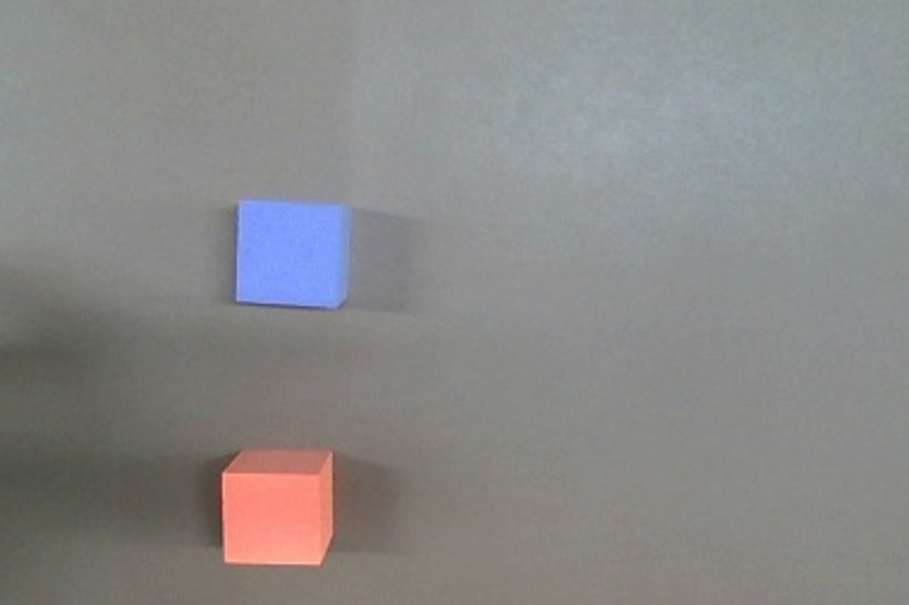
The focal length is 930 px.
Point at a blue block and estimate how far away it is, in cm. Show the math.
Position in the image: (295, 245)
Edges: (239, 252), (348, 257)
Size in the image = √((348 - 239)² + (257 - 252)²) = 109 px
Actual size ≈ 6.5 cm
Depth = focal length · actual size / size in the image = 930 · 6.5 / 109 = 55.5 cm
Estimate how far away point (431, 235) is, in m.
0.604
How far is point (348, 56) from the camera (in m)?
0.581
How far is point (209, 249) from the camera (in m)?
0.610
